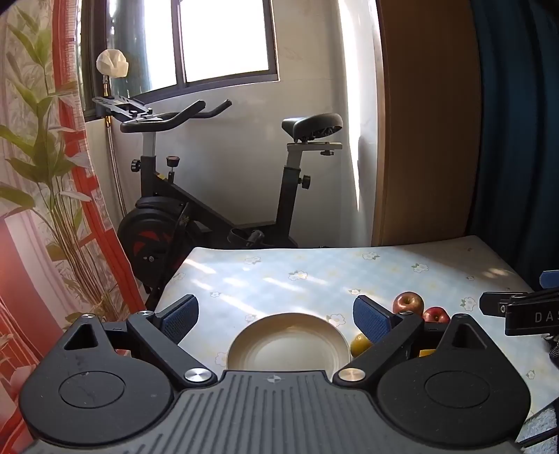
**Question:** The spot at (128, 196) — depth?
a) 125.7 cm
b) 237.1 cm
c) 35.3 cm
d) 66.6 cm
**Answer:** a

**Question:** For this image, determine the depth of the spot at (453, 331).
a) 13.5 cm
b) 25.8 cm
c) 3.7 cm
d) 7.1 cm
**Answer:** d

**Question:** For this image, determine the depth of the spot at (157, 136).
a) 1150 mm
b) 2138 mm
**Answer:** a

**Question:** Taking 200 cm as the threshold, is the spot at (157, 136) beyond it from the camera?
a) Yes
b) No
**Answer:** b

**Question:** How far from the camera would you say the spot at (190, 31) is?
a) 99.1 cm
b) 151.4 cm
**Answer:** a

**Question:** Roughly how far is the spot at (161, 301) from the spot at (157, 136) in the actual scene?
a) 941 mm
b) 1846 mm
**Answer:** a

